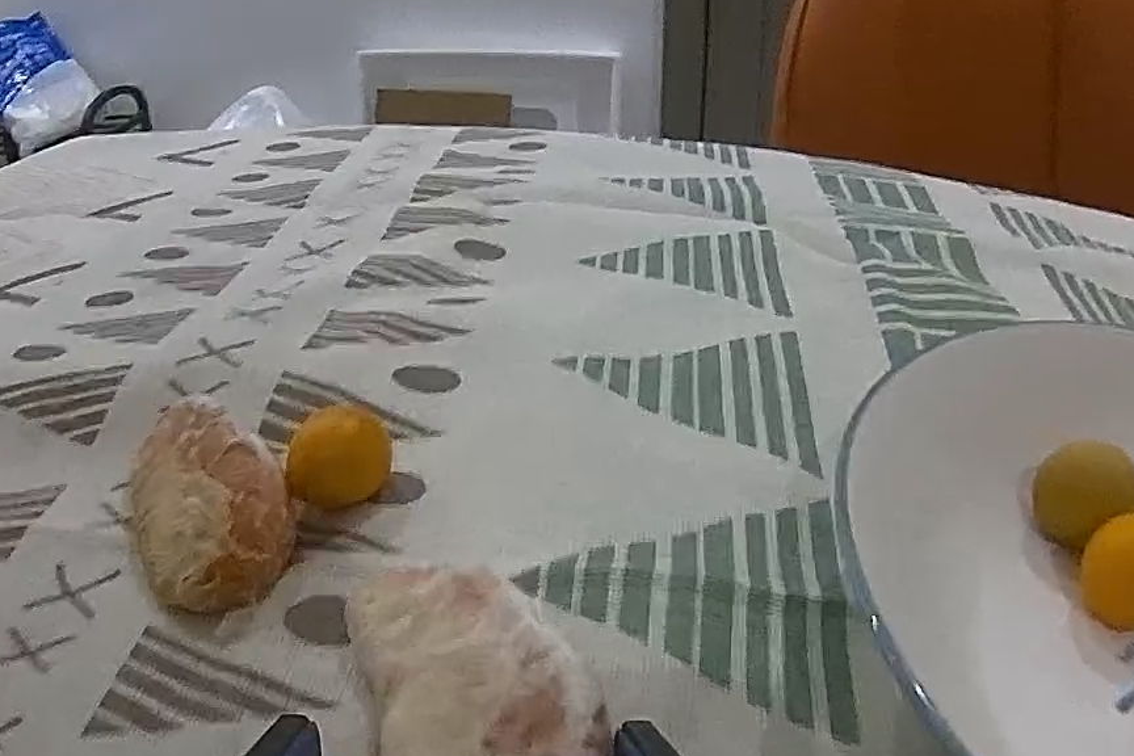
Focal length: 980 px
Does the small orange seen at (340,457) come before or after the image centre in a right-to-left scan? after
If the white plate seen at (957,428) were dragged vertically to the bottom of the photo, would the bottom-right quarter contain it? yes
